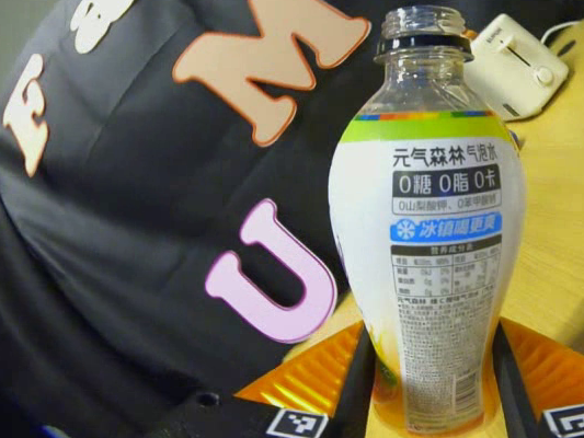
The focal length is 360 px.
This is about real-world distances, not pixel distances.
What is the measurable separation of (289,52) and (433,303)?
0.735 meters

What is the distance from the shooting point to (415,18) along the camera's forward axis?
81 millimetres

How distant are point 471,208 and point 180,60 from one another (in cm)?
80.6

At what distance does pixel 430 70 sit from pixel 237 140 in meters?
0.682

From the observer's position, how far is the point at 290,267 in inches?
29.47

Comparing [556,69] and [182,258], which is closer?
[556,69]

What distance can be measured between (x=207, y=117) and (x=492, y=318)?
739 millimetres

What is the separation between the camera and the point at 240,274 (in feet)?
2.438

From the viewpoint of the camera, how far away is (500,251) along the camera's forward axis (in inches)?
3.07

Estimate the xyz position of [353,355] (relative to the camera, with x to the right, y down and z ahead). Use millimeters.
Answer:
(17, 55, 115)

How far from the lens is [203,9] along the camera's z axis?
684mm

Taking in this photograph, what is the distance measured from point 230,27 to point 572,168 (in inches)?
29.17

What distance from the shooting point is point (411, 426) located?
121 mm

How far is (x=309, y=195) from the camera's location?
740 mm

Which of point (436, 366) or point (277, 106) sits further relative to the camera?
point (277, 106)

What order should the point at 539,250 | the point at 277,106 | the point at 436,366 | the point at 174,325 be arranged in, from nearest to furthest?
the point at 436,366 < the point at 539,250 < the point at 277,106 < the point at 174,325

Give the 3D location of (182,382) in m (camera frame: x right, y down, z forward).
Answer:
(-0.321, 0.458, 0.769)

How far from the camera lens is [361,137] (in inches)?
3.37

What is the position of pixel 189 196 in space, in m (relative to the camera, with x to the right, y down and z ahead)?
(-0.236, -0.048, 0.769)

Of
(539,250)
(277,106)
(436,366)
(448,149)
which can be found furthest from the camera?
(277,106)

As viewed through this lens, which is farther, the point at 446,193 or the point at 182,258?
the point at 182,258

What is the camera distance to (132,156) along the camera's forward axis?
76.7 centimetres

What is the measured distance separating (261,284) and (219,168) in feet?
0.961
